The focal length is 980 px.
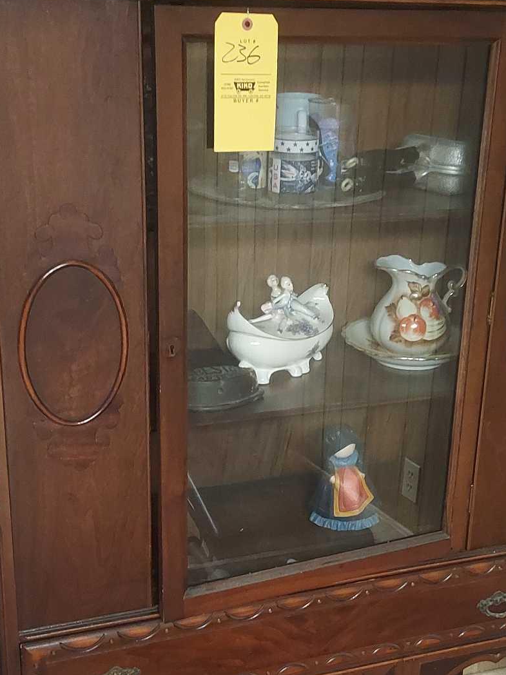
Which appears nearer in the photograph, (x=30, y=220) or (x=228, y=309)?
(x=30, y=220)

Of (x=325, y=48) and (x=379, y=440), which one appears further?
(x=379, y=440)

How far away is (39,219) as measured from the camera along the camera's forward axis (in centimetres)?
117

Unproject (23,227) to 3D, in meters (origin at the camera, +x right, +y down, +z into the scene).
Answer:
(-0.27, -0.13, 1.16)

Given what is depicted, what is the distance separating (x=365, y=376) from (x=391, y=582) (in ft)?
1.05

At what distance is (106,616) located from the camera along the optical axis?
135 cm

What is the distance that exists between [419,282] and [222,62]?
1.54ft

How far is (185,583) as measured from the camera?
137cm

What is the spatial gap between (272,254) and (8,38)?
480mm

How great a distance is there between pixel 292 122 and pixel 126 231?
0.30 metres

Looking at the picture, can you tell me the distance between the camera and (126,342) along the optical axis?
1.24 meters

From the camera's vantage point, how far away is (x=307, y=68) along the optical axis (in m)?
1.29

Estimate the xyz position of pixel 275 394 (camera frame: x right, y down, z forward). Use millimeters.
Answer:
(35, 86, 1484)

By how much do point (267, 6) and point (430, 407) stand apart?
0.65 metres

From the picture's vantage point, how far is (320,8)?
1.22m

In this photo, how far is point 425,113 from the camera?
1.37 meters

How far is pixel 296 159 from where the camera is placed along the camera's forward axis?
1.38 metres

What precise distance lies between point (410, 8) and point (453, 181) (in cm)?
26

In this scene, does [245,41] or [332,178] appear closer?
[245,41]

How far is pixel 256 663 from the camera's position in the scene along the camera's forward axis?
56.8 inches

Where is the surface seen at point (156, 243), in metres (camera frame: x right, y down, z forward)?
(-0.12, -0.11, 1.22)
